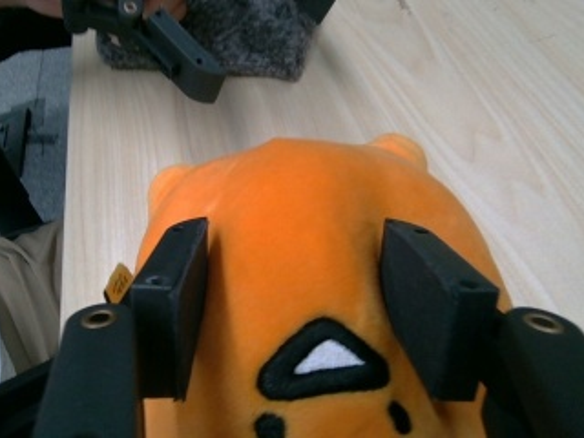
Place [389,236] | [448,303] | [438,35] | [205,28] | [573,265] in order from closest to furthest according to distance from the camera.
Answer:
1. [448,303]
2. [389,236]
3. [573,265]
4. [205,28]
5. [438,35]

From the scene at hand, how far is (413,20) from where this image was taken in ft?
0.982

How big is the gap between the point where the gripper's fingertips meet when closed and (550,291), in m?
0.142

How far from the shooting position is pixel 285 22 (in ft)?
0.875

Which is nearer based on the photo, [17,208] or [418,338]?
[418,338]

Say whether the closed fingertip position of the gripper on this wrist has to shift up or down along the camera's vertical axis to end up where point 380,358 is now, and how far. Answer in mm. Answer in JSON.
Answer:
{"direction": "down", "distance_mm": 23}

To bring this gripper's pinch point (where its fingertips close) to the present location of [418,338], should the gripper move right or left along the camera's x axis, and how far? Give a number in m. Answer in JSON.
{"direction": "right", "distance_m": 0.027}

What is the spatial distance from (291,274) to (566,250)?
0.553 ft

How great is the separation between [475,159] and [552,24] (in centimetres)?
13.6

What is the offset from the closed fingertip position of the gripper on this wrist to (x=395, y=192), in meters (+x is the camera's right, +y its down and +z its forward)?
(0.032, -0.014, 0.010)

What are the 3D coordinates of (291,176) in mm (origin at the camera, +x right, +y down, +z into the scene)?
(0, -12, 108)

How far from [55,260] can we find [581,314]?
0.343 meters

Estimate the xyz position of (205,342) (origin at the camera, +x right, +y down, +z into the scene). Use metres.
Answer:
(-0.020, 0.028, 0.088)

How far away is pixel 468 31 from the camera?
288 mm

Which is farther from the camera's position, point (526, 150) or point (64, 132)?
point (64, 132)

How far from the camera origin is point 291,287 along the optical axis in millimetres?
89

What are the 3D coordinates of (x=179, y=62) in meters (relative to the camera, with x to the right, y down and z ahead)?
(-0.048, -0.067, 0.167)

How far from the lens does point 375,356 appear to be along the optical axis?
86mm

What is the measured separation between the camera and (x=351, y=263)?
94 millimetres

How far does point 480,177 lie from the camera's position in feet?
0.733

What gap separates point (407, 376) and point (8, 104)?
1.664 meters

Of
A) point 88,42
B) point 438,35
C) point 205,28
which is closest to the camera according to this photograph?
point 205,28

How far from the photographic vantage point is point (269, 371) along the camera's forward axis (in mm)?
82

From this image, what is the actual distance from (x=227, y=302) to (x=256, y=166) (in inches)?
1.74

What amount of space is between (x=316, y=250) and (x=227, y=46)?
0.734 feet

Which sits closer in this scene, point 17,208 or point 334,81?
point 334,81

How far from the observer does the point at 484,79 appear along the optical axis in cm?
26.3
